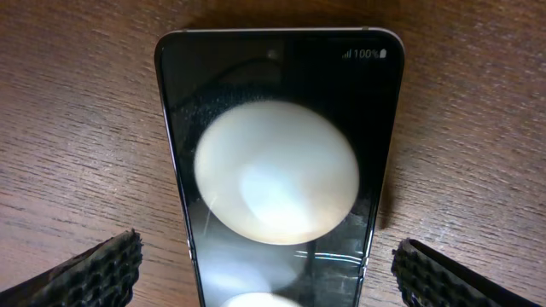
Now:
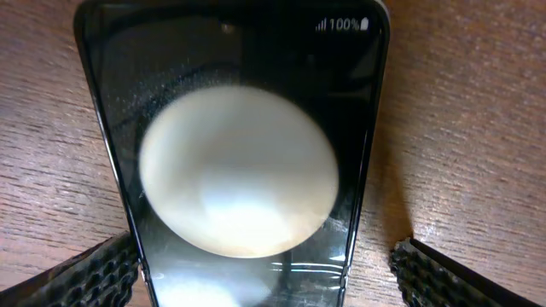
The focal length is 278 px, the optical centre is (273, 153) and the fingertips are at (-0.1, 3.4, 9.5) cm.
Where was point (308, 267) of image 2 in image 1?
[330, 256]
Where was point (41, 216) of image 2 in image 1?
[113, 200]
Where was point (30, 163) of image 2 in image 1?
[109, 157]
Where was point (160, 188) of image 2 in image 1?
[210, 182]
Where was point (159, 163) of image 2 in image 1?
[210, 161]
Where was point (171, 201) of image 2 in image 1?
[218, 193]
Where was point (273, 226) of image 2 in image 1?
[303, 218]
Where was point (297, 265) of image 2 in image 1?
[320, 254]
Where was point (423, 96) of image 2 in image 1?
[438, 112]
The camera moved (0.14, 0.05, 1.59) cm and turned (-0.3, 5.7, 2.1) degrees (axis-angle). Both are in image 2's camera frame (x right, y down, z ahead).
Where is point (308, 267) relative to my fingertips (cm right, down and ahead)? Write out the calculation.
Same point in image 1: (330, 256)
Lens distortion: small
Without the rotation = (330, 256) rotated by (0.3, -5.7, -2.1) degrees = (305, 251)
Shift in y = 251 − 267 = -16 px
Pixels from centre = 251 − 153 = 98 px
Depth = (focal length × move down − pixels from centre × move ahead) / shift = (278 × 0.05 − 98 × 1.59) / (-16) = (13.9 − 155.82) / (-16) = -141.92 / (-16) = 8.9 cm
Right of the camera = (x − centre x) × depth / focal length = (308 − 273) × 8.9 / 278 = 1.1 cm
Down from the camera = (y − centre y) × depth / focal length = (267 − 153) × 8.9 / 278 = 3.6 cm
From the fingertips = (right, down, depth) − fingertips = (1.1, 3.6, 8.9) − (-0.1, 3.4, 9.5) = (1.2, 0.2, -0.6) cm
If I closed now, would that point be between the fingertips? yes
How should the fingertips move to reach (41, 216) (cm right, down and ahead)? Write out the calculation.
Same point in image 1: (113, 200)
Lens distortion: small
Without the rotation = (113, 200) rotated by (0.3, -5.7, -2.1) degrees = (76, 208)
Shift in x = 76 − 41 = 35 px
Pixels from centre = 76 − 273 = -197 px
Depth = (focal length × move right − pixels from centre × move ahead) / shift = (278 × 0.14 − (-197) × 1.59) / 35 = (38.92 − (-313.23)) / 35 = 352.15 / 35 = 10.1 cm
Right of the camera ≈ -8.6 cm
Down from the camera ≈ 2.3 cm
From the fingertips = (right, down, depth) − fingertips = (-8.6, 2.3, 10.1) − (-0.1, 3.4, 9.5) = (-8.5, -1.1, 0.6) cm
If I closed now, would that point be between the fingertips? no
